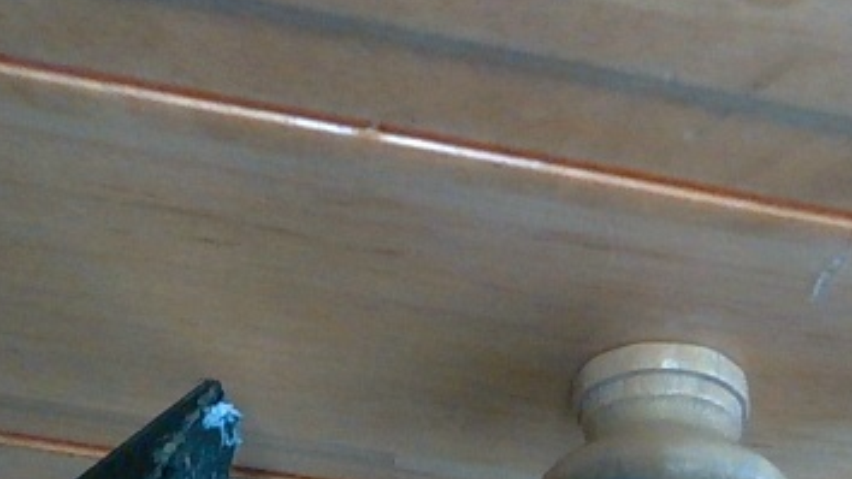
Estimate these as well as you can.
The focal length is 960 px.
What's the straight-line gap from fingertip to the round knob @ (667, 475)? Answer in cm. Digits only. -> 1.5
